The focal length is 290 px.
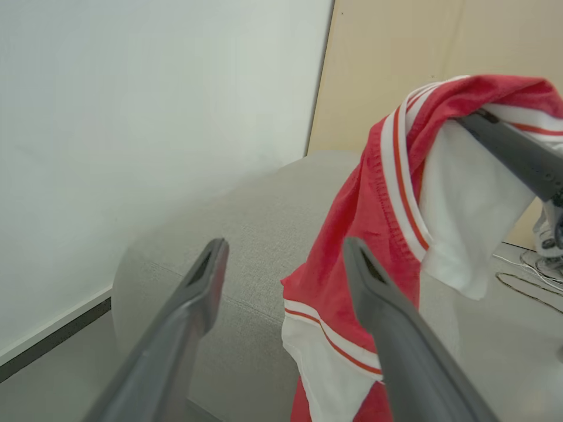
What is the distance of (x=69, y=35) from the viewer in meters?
0.490

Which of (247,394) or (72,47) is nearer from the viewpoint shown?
(247,394)

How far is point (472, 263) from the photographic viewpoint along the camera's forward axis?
0.186 metres

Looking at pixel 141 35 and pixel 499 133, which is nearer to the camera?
pixel 499 133

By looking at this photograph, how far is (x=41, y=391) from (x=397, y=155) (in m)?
0.767

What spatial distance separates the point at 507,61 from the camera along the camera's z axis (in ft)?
3.591

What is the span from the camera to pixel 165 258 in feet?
1.489

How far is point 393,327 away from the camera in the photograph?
0.072 meters

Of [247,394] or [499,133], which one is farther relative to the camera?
[247,394]

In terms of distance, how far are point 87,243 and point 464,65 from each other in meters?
1.451

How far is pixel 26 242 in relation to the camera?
0.513 m

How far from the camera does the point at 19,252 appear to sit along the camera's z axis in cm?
50.5

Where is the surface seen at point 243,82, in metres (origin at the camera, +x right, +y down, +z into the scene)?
(-0.129, -0.440, 0.988)

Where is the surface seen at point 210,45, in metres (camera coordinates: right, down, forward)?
(-0.196, -0.461, 0.800)

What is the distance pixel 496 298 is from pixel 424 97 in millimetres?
1183

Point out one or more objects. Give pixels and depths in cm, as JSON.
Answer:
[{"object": "beige panel", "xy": [430, 46], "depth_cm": 118.2}]

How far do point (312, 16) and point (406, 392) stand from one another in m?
1.565

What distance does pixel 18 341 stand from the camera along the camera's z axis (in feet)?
1.764
